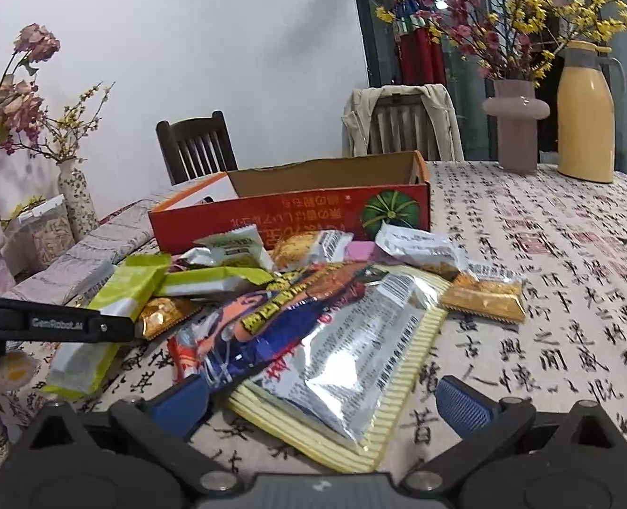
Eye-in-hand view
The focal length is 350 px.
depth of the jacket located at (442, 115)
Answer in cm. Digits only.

137.4

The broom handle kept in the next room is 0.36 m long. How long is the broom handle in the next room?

0.36 m long

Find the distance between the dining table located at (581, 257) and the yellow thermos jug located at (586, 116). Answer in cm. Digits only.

47.3

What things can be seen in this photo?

Snack packets, a cardboard box, vases of flowers, a jug, chairs and a tablecloth-covered table are in view.

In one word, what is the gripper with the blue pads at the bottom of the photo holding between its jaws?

Nothing

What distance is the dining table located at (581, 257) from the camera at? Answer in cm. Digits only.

28.6

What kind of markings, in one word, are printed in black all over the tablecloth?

Characters

